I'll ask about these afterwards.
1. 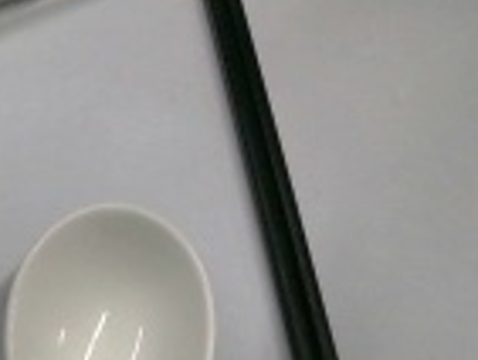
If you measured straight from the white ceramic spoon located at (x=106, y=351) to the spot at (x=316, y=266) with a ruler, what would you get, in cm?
Approximately 6.3 cm.
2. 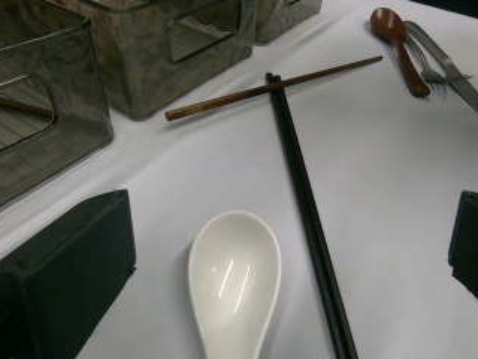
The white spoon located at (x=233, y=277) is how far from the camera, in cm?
Approximately 14.7 cm.
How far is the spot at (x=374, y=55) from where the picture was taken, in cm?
Approximately 34.1 cm.
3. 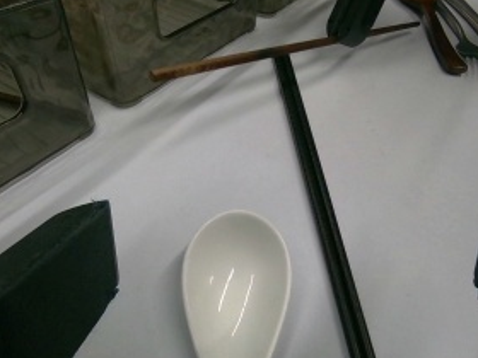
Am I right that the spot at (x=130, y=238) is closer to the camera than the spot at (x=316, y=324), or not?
No.
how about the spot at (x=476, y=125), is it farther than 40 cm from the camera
No.
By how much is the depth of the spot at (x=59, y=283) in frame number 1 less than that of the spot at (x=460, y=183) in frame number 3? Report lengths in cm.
5.3 cm.
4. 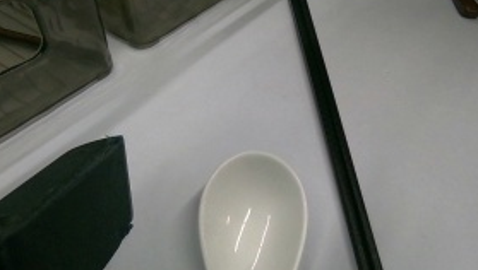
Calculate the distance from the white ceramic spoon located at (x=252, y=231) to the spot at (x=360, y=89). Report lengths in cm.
Approximately 11.9 cm.
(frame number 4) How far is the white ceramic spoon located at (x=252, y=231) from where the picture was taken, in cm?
Approximately 14.4 cm.
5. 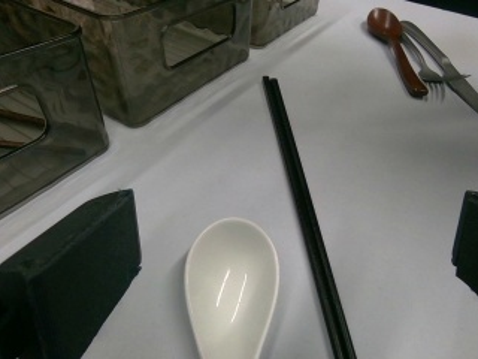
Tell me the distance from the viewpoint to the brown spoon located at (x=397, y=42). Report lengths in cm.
Approximately 35.0 cm.
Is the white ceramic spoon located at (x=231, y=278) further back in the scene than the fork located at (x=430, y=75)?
No.
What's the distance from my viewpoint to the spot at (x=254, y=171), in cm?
Approximately 21.3 cm.
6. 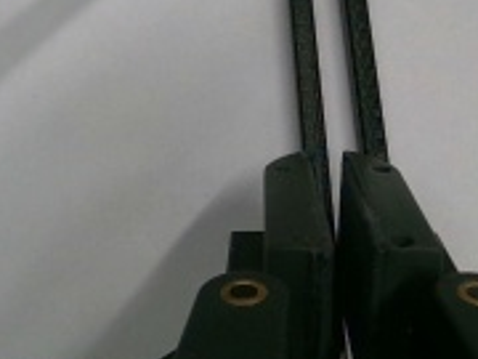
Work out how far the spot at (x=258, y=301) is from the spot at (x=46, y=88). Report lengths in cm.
Approximately 7.6 cm.
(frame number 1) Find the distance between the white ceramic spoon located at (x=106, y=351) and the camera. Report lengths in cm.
Approximately 14.7 cm.
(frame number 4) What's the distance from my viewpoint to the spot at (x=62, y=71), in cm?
Approximately 19.3 cm.
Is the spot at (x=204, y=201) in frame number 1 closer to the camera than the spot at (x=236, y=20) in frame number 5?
Yes.
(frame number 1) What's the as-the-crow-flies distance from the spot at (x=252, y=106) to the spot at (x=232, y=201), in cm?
Approximately 3.3 cm.
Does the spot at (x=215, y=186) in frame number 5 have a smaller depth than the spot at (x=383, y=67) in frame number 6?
No.
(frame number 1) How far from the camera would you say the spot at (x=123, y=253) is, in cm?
Approximately 15.8 cm.
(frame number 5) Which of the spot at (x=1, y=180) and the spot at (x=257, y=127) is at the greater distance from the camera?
The spot at (x=257, y=127).
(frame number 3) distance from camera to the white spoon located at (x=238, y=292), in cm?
Approximately 14.1 cm.
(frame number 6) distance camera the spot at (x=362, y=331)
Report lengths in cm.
Approximately 8.0 cm.
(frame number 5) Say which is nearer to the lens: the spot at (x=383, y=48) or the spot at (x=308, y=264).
The spot at (x=308, y=264).
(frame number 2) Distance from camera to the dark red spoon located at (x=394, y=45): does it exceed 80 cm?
No.
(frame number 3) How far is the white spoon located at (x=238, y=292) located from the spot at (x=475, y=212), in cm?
Approximately 13.9 cm.
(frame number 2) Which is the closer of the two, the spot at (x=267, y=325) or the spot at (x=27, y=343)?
The spot at (x=27, y=343).
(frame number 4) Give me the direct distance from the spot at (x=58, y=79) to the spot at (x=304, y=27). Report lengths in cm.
Approximately 15.2 cm.
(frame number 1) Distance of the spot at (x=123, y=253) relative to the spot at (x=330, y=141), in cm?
Approximately 8.3 cm.
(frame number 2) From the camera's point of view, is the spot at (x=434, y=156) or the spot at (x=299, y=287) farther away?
The spot at (x=434, y=156).
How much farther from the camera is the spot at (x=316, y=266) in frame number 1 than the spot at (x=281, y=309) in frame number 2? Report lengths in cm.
3.7 cm.
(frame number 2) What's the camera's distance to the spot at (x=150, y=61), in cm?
Approximately 21.7 cm.
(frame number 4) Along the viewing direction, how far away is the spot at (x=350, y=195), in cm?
Approximately 16.6 cm.
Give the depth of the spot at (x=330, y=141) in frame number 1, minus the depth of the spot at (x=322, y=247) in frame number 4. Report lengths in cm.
6.4 cm.
